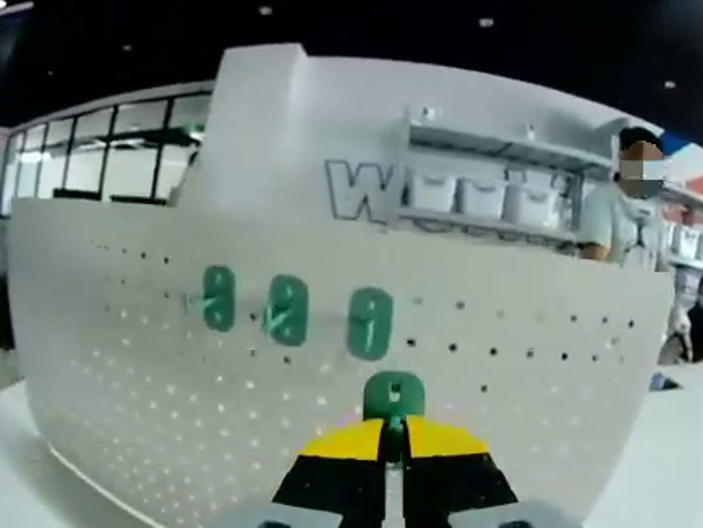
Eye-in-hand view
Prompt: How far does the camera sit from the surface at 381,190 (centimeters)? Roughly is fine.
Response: 266

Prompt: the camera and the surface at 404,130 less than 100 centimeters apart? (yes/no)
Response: No.

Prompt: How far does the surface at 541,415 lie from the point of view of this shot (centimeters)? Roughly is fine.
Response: 19

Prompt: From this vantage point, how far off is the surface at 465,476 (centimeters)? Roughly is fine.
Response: 7

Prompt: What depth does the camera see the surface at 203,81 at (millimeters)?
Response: 3194

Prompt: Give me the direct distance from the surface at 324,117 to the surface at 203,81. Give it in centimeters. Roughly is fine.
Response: 174

